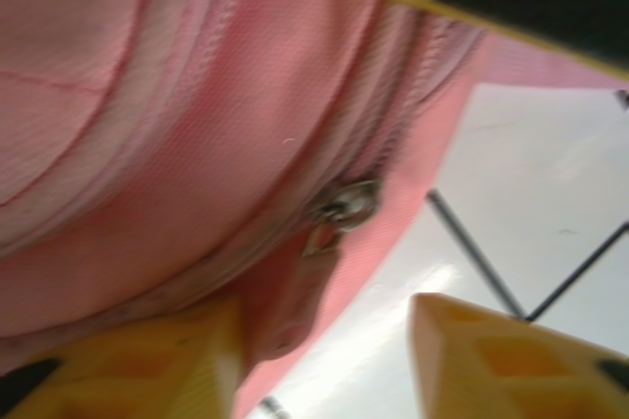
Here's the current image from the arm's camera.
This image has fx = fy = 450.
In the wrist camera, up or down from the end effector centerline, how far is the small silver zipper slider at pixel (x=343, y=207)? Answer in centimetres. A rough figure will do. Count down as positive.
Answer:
-3
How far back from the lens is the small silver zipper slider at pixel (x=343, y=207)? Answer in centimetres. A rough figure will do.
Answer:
8
